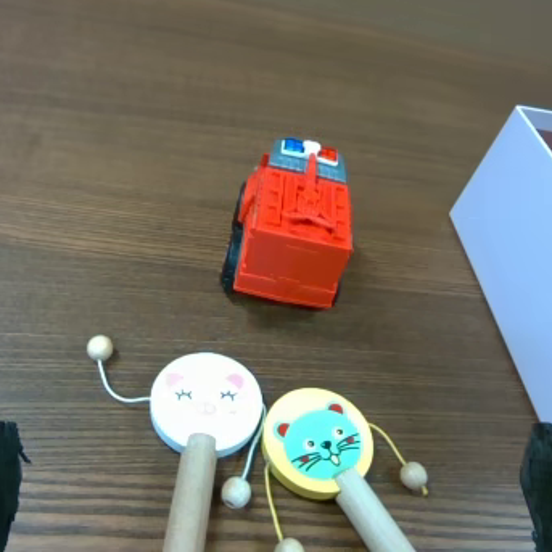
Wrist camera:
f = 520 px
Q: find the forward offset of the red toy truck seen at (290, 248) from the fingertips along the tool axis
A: It's 0.144 m.
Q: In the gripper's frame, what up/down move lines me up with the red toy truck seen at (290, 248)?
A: Move 0.026 m down.
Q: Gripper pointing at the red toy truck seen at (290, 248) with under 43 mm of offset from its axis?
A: yes
